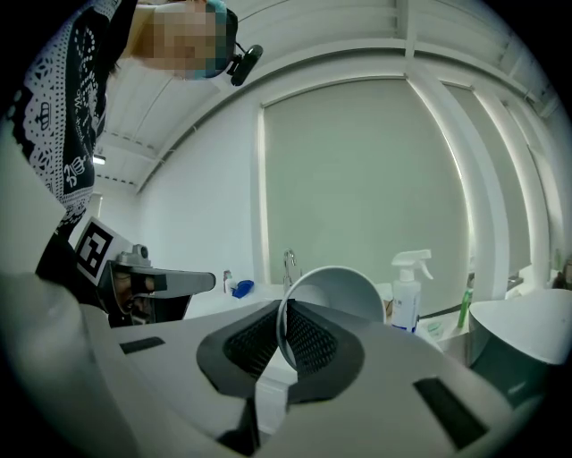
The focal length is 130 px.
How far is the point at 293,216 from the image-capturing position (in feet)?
3.117

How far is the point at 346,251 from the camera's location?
2.645ft

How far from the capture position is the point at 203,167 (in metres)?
1.155

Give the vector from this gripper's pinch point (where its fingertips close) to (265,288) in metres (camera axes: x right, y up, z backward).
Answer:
(-0.117, -0.279, -0.658)

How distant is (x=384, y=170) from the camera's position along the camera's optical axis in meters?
0.734

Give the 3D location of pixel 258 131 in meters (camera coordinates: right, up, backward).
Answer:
(-0.265, 0.977, -1.081)

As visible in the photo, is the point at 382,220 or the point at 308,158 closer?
the point at 382,220

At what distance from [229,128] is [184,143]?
103.9 centimetres

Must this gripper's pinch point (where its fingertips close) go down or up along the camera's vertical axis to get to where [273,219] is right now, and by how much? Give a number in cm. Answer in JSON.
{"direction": "up", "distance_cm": 15.7}

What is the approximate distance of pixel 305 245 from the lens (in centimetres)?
90.5

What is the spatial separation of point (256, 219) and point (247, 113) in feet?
3.619

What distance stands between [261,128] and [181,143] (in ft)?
4.811

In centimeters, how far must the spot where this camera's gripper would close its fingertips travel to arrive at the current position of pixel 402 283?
27.6

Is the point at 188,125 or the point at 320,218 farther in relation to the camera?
the point at 188,125

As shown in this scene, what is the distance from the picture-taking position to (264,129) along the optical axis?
3.673 ft

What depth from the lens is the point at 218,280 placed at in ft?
3.083

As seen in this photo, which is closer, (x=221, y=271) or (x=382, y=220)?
(x=382, y=220)

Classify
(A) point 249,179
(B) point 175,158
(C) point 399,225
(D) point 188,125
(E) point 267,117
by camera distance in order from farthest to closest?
(B) point 175,158 > (D) point 188,125 > (E) point 267,117 > (A) point 249,179 > (C) point 399,225

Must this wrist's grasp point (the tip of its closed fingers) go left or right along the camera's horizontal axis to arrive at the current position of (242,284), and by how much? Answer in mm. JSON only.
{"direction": "left", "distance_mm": 269}

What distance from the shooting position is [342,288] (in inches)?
4.58

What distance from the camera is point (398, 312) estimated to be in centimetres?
20.7

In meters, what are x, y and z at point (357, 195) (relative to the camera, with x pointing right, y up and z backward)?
(0.469, 0.248, -0.799)

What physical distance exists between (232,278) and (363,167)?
1.162 meters

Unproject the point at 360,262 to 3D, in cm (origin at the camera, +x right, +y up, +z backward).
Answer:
(46.7, -18.5, -77.0)

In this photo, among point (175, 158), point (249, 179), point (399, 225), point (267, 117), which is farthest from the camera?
point (175, 158)

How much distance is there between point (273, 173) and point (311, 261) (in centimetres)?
74.6

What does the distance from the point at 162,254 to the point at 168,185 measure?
975 mm
